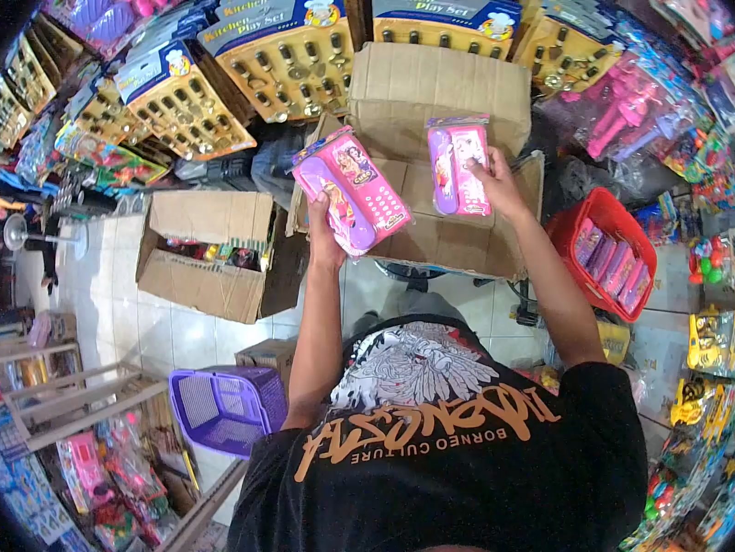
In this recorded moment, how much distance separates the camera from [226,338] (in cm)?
155.3

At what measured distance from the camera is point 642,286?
22.70 inches

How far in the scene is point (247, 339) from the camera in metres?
1.56

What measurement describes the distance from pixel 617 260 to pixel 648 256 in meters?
0.18

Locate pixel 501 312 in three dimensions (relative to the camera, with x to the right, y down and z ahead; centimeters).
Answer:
(71.9, 19.5, 139.1)

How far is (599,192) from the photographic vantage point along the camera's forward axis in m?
0.62

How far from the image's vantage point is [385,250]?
0.74 meters

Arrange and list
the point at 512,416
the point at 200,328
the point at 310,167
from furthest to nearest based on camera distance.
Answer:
1. the point at 200,328
2. the point at 310,167
3. the point at 512,416

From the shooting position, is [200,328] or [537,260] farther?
[200,328]

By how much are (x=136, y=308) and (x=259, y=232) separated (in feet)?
5.78

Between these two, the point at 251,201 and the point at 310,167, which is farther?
the point at 251,201

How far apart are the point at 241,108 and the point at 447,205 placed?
64.4 cm

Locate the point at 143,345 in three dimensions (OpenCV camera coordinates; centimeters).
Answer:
(-169.0, 51.1, 157.6)

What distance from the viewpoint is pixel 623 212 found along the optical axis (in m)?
0.60

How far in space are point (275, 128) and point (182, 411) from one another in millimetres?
1117

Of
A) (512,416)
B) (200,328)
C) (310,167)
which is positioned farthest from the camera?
(200,328)

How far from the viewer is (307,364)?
408 mm

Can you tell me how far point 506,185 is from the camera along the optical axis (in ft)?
1.31

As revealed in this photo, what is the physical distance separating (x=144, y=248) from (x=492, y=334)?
5.270 feet

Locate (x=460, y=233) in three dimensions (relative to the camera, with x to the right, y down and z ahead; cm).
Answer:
(24.7, -11.4, 72.1)

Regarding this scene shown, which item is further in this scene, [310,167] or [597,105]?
[597,105]

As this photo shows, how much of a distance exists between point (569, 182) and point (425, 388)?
3.156 ft

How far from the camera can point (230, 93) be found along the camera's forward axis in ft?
1.89
